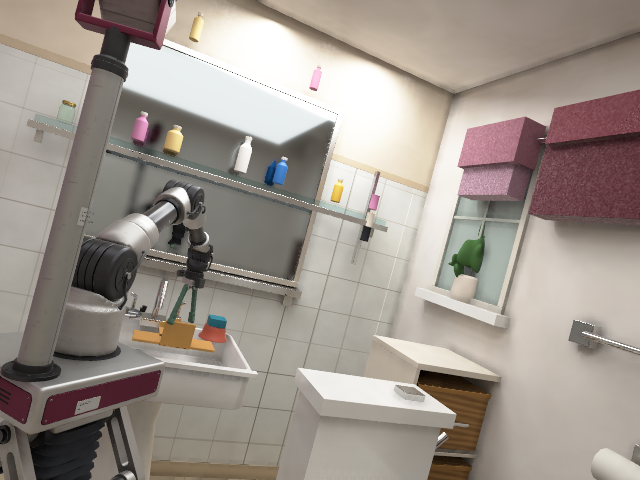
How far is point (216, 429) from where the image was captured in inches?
91.47

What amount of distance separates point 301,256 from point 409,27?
4.129 feet

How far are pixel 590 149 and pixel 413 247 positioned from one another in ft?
3.992

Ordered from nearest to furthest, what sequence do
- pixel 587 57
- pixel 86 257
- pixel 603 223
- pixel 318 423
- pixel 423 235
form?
pixel 86 257, pixel 318 423, pixel 603 223, pixel 587 57, pixel 423 235

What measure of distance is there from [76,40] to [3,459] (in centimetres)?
177.8

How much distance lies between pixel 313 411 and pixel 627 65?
172.2 centimetres

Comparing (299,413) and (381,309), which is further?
(381,309)

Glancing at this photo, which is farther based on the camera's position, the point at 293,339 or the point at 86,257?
the point at 293,339

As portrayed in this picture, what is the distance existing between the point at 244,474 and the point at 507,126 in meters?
2.239

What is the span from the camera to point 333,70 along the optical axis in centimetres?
237.2

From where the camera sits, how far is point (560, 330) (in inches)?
64.98

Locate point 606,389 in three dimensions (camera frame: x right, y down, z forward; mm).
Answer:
(954, 498, 1450)

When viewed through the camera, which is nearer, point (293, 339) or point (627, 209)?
point (627, 209)

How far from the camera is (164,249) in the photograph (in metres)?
2.139

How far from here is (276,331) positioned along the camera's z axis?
239.4cm

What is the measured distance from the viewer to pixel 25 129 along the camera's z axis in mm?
1889

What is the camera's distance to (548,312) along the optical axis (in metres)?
1.715

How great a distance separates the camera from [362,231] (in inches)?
94.20

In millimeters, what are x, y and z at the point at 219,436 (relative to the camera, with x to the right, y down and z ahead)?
(-539, 1053, 2333)

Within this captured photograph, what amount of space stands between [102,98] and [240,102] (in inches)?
60.11

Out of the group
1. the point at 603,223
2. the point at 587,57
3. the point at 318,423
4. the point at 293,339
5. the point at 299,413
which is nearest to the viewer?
the point at 318,423

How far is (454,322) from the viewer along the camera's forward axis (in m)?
2.178

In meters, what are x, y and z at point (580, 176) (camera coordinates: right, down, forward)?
(0.949, -0.231, 1.586)
